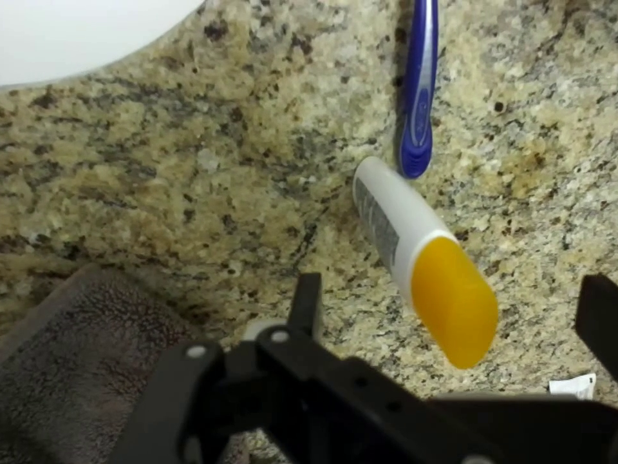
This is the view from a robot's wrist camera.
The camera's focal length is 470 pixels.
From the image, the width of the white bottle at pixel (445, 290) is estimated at 2.8cm.
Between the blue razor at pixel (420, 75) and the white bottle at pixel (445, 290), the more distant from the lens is the blue razor.
